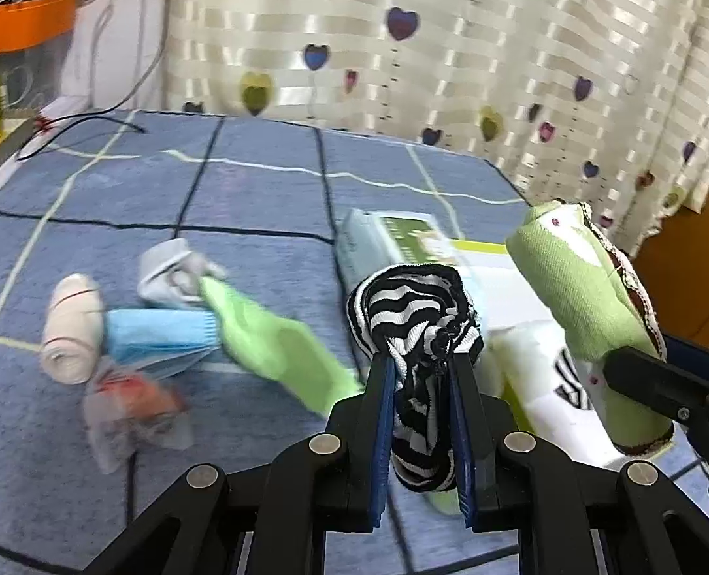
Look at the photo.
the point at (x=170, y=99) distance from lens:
0.57 m
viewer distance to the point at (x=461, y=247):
0.42 m
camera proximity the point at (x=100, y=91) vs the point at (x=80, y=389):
the point at (x=80, y=389)
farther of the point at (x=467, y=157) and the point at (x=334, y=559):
the point at (x=467, y=157)
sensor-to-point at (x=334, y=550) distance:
0.20 m
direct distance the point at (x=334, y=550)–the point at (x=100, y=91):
0.83 m
